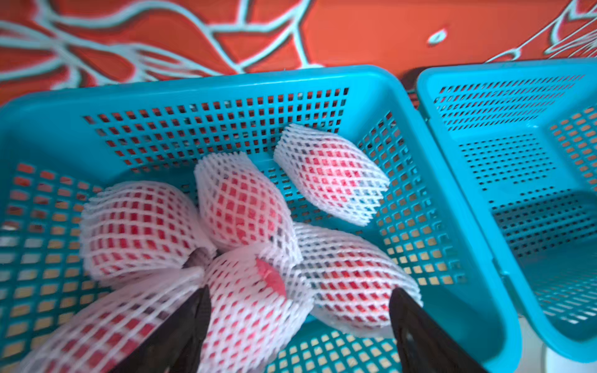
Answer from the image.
- distance from fingertips to the teal basket located at (81,140) in metres?
= 0.242
